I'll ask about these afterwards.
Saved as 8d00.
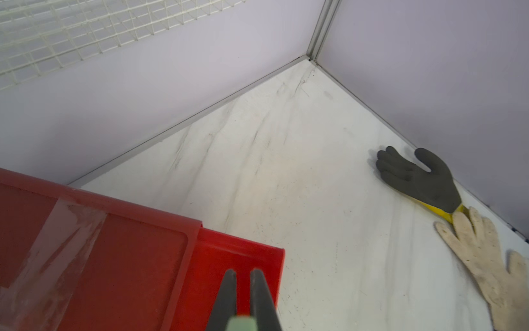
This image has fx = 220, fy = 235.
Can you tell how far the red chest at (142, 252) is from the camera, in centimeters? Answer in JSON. {"result_cm": 17}
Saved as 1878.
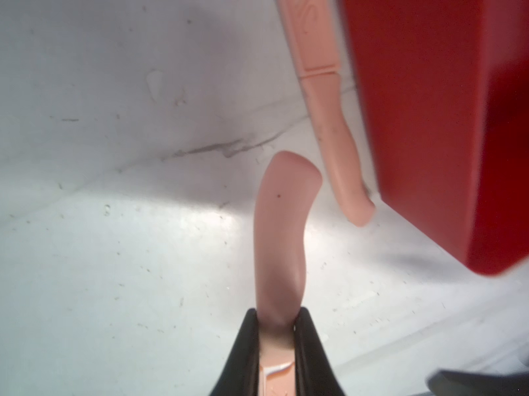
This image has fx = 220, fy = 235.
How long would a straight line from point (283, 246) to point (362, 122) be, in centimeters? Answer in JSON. {"result_cm": 8}
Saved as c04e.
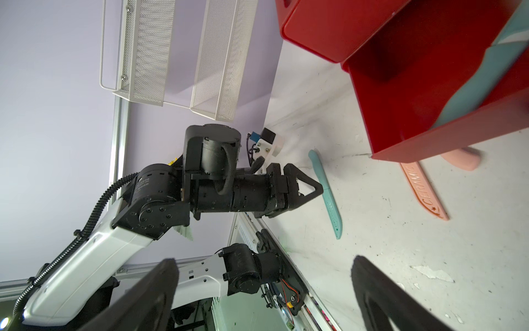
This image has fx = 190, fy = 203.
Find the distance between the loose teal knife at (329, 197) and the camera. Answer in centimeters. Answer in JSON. {"result_cm": 35}
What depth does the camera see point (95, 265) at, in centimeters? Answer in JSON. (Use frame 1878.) {"result_cm": 13}
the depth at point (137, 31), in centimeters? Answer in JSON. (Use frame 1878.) {"result_cm": 9}
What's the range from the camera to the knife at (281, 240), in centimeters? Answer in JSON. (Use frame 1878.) {"result_cm": 8}
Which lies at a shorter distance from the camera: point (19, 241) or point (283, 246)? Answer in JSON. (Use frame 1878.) {"result": "point (283, 246)"}
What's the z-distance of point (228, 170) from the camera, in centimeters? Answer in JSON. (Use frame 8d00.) {"result_cm": 46}
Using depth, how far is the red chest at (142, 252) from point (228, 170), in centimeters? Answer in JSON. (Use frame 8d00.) {"result_cm": 30}
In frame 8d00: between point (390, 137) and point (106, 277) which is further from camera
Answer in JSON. {"result": "point (390, 137)"}
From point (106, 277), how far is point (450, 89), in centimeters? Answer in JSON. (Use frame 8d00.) {"result_cm": 68}
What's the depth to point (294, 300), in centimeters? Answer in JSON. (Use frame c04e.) {"result_cm": 39}
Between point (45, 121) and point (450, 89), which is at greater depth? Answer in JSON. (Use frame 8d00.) {"result": "point (450, 89)"}
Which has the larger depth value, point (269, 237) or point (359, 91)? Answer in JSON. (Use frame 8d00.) {"result": "point (359, 91)"}
